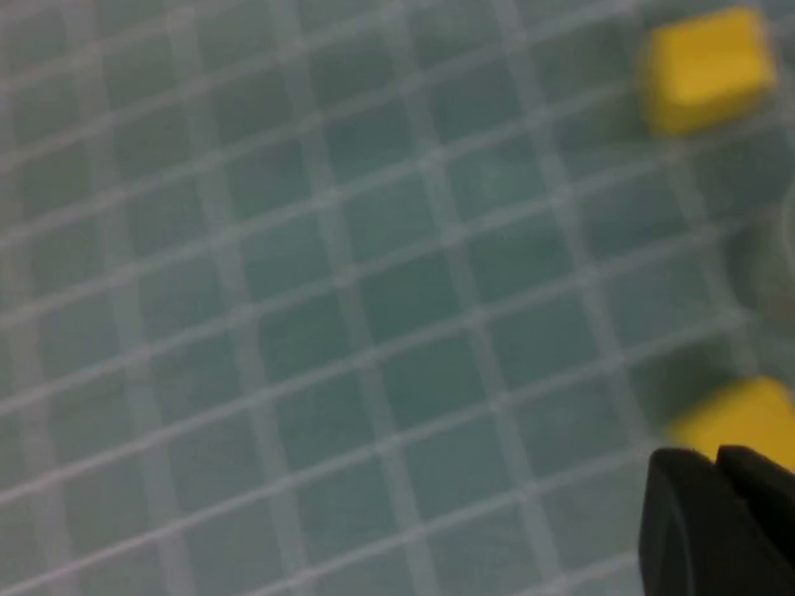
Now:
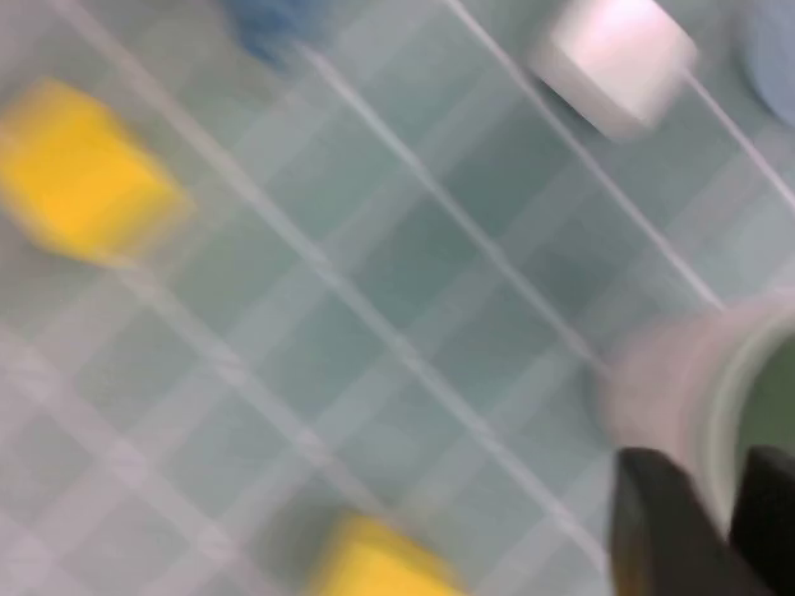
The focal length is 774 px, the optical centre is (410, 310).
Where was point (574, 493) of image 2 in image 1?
out of view
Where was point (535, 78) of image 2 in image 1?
out of view
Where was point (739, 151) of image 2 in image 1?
out of view
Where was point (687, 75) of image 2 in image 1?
out of view
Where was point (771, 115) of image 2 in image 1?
out of view
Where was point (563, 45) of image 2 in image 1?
out of view
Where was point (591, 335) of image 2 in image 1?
out of view
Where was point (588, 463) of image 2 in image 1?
out of view
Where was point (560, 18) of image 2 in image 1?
out of view
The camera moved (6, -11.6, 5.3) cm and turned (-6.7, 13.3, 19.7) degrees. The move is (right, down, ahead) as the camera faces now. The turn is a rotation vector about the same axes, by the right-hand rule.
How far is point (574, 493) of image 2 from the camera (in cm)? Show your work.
Same point in image 1: out of view, so can't triangulate
Depth by eye ≈ 30.5 cm
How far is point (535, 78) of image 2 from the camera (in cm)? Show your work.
Same point in image 1: out of view, so can't triangulate
Depth by eye ≈ 30.6 cm
